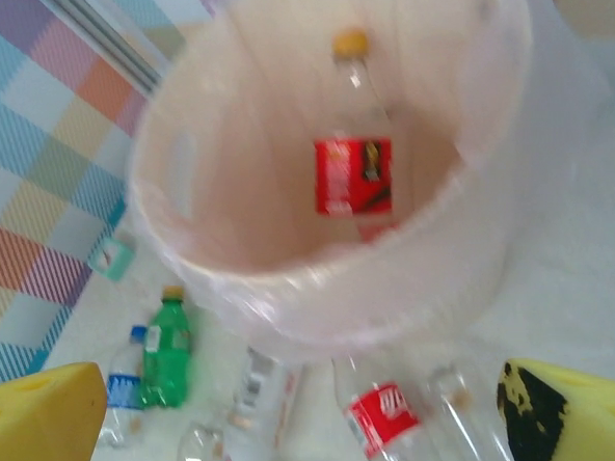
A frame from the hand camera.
Need depth of the bin near x=381, y=290 from the camera.
Answer: Approx. 8.9 inches.
what depth is the bottle near x=355, y=165 at
Answer: Approx. 13.6 inches.
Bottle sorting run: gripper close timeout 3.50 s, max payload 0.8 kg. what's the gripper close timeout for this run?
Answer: The gripper close timeout is 3.50 s.
the spot at pixel x=138, y=136 further than 6 inches from cam
True or false?
Answer: True.
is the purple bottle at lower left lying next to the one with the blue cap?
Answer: The bottle next to the blue-capped one is green, not purple.
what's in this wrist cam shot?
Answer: A bin with a translucent liner has a red-labelled bottle in its opening, with several more bottles on the pale surface below and yellow gripper fingertips at both lower edges.
